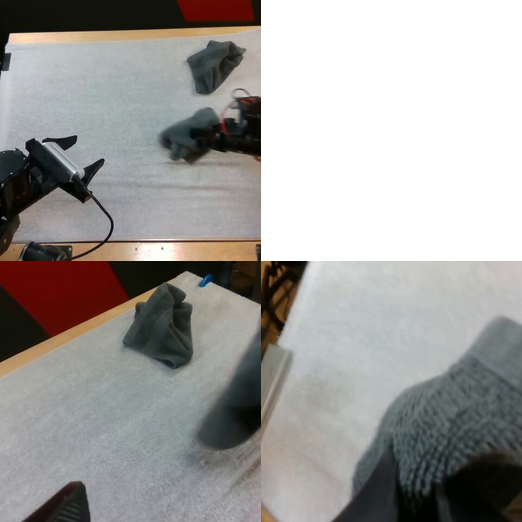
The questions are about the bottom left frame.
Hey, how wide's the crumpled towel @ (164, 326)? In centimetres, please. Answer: 11.1
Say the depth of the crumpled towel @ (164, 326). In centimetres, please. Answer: 56.0
